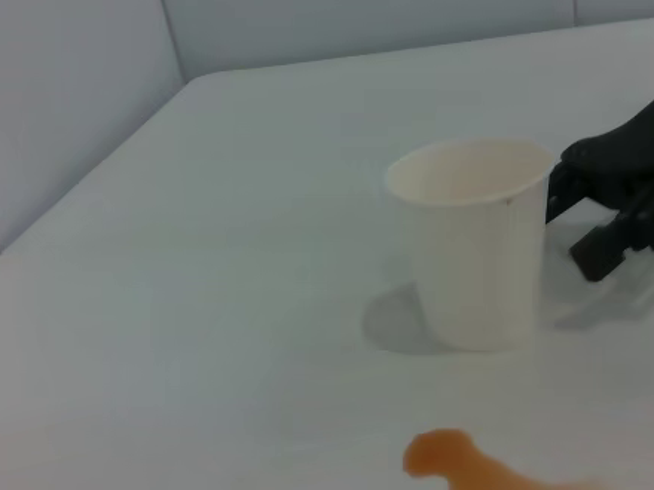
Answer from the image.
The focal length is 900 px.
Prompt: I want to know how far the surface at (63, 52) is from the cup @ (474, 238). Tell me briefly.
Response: The vector from the surface at (63, 52) to the cup @ (474, 238) has a length of 45 centimetres.

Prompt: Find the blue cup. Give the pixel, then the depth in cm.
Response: There isn't a blue cup in this view.

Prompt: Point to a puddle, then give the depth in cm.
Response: I can't find the puddle in this picture.

